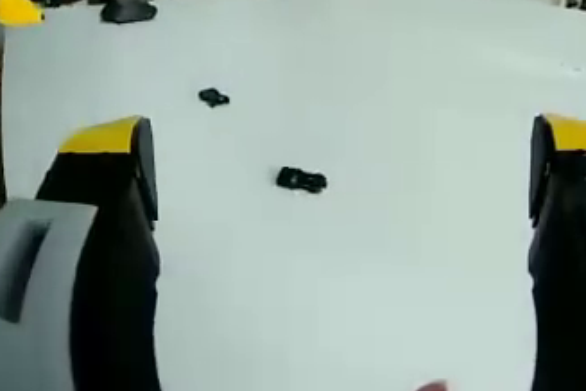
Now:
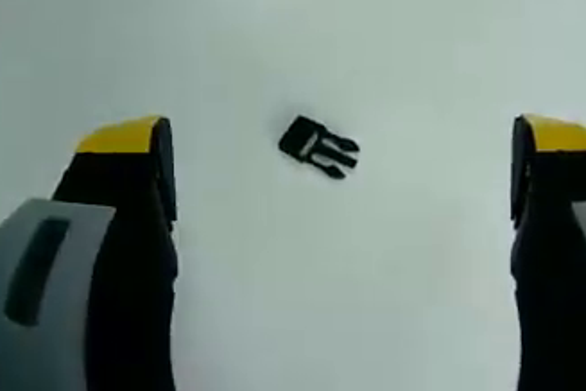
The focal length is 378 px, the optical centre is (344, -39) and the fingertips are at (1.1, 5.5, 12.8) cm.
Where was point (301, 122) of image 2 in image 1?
[286, 169]
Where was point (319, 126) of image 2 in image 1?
[297, 170]
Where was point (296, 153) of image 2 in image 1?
[288, 184]
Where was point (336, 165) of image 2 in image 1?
[313, 187]
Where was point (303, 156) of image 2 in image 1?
[293, 185]
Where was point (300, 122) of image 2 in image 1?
[285, 170]
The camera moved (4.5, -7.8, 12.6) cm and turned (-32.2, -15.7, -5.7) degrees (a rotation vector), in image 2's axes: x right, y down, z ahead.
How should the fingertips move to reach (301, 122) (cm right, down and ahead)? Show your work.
Match in image 1: (286, 169)
Lens distortion: too large to triangulate
Depth ≈ 15.9 cm
Right of the camera ≈ -1.9 cm
Down from the camera ≈ 7.3 cm
Offset = (right, down, depth) - fingertips = (-1.9, 7.3, 15.9) - (1.1, 5.5, 12.8) = (-3.0, 1.8, 3.1) cm
If I closed now, would that point be between the fingertips? no
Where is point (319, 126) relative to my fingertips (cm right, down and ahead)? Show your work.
Match in image 1: (297, 170)
Lens distortion: too large to triangulate
Depth ≈ 15.8 cm
Right of the camera ≈ -1.1 cm
Down from the camera ≈ 7.4 cm
Offset = (right, down, depth) - fingertips = (-1.1, 7.4, 15.8) - (1.1, 5.5, 12.8) = (-2.2, 1.9, 3.0) cm
If I closed now, would that point be between the fingertips? no
